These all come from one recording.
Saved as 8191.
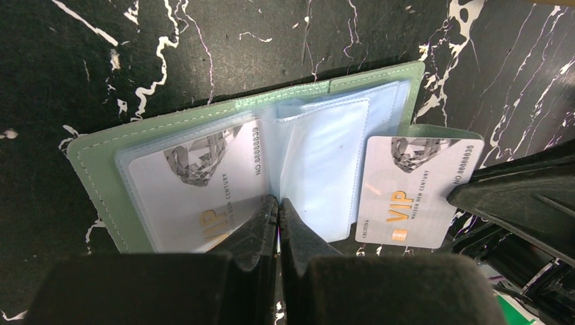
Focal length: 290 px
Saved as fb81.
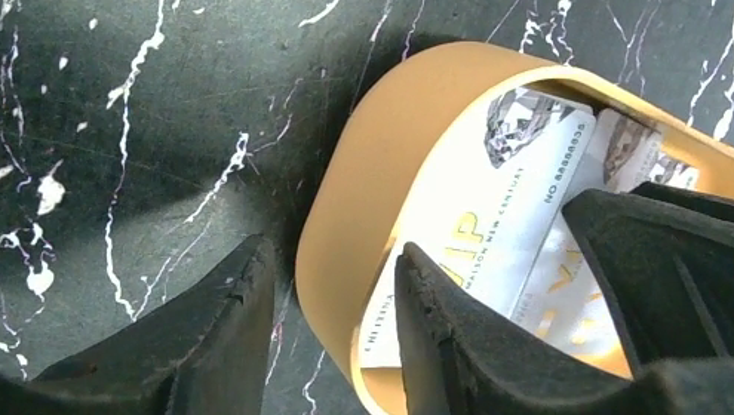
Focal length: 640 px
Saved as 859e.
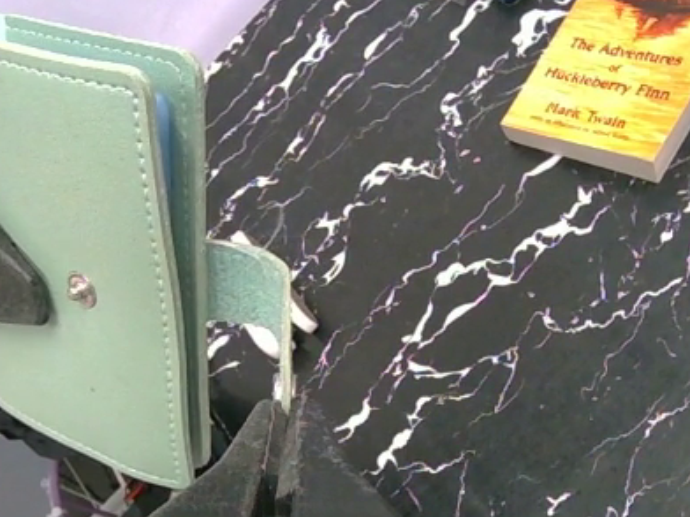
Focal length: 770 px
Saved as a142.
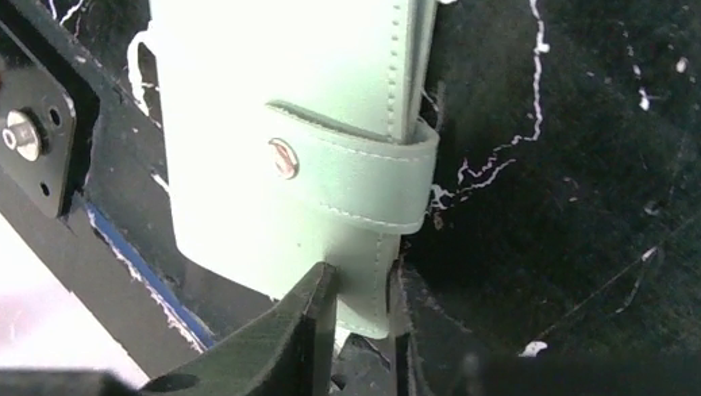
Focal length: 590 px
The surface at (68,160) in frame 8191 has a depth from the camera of 99 mm.
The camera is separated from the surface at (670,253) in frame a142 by 109 mm.
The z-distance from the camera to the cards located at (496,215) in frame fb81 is 181 mm.
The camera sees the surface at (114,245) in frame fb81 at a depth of 156 mm.
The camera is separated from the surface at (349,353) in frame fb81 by 156 mm.
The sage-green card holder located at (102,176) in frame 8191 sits 101 mm from the camera.
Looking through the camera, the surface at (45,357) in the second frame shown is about 159 mm away.
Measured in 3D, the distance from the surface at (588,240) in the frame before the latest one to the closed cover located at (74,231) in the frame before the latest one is 359 mm.
